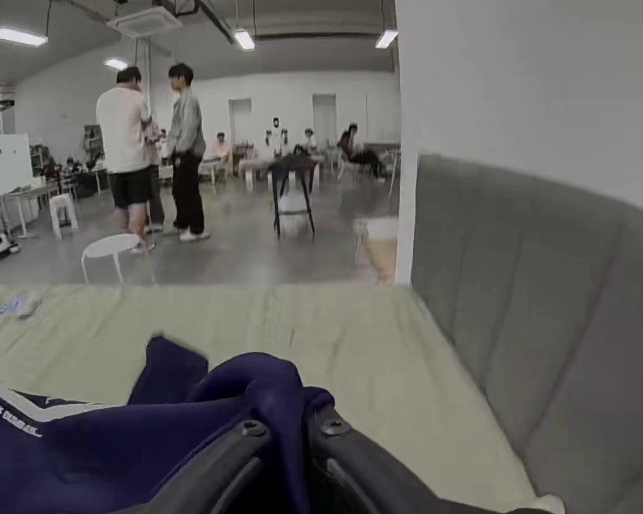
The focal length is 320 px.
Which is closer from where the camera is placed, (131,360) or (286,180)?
(131,360)

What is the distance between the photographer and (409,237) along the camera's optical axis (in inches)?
49.05

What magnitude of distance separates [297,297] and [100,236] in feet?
11.551

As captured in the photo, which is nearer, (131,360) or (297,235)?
(131,360)

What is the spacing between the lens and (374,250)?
8.280ft

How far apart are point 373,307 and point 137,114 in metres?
2.612

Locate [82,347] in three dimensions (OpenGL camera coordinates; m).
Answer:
(-0.540, -0.204, -0.582)

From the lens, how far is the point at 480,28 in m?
0.521

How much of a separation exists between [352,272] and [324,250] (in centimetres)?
50.1

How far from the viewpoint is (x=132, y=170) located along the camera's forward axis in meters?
2.414

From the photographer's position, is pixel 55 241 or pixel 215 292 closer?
pixel 215 292

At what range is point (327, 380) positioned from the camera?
0.535m

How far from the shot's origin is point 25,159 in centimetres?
412.8

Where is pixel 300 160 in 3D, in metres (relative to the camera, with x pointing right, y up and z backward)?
(-0.188, 0.906, -2.945)

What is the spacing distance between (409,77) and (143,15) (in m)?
5.365

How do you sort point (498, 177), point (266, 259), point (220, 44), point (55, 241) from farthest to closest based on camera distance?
point (220, 44), point (55, 241), point (266, 259), point (498, 177)

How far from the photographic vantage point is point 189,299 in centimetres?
81.9

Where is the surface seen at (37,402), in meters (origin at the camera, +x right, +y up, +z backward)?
(-0.520, -0.270, -0.400)

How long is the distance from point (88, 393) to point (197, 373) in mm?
223

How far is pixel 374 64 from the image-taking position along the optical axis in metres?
7.692

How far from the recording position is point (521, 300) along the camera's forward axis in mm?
404

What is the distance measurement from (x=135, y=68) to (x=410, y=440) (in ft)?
10.444

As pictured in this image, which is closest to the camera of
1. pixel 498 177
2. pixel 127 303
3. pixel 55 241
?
pixel 498 177
